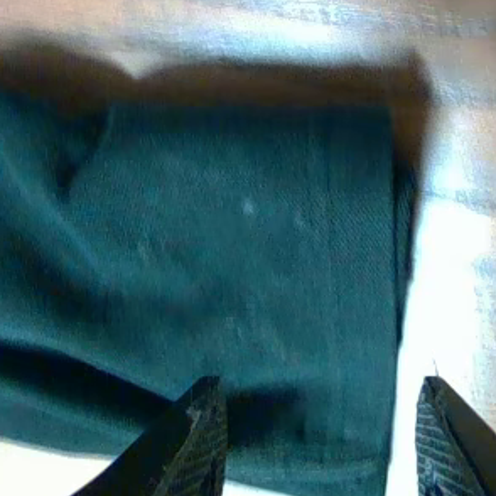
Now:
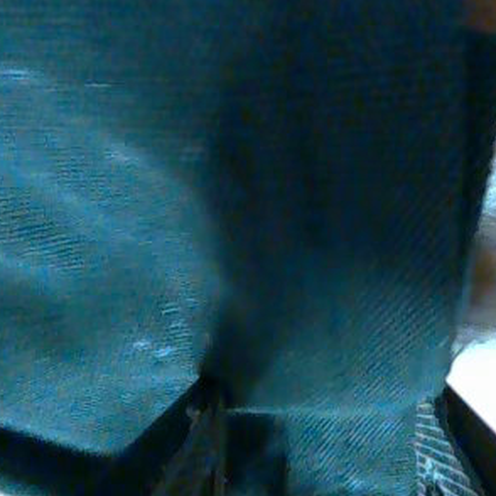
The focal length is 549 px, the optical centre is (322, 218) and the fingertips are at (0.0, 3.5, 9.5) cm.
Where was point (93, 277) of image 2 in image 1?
[204, 287]
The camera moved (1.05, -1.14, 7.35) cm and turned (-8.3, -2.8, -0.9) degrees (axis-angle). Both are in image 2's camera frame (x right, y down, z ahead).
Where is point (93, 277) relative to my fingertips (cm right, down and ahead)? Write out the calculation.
Same point in image 1: (204, 287)
Lens distortion: small
With the camera's turn undone = (204, 287) rotated by (8.3, 2.8, 0.9) degrees = (232, 205)
Shift in x = 232 - 93 = 139 px
Pixels from centre = 232 - 322 = -90 px
Depth = (focal length * move right - pixels from centre * move ahead) / shift = (549 * 1.05 - (-90) * 7.35) / 139 = (576.45 - (-661.5)) / 139 = 1237.95 / 139 = 8.9 cm
Right of the camera = (x - centre x) * depth / focal length = (93 - 322) * 8.9 / 549 = -3.7 cm
Down from the camera = (y - centre y) * depth / focal length = (277 - 218) * 8.9 / 549 = 1.0 cm
Offset = (right, down, depth) - fingertips = (-3.7, 1.0, 8.9) - (0.0, 3.5, 9.5) = (-3.7, -2.5, -0.6) cm
Between the fingers? no
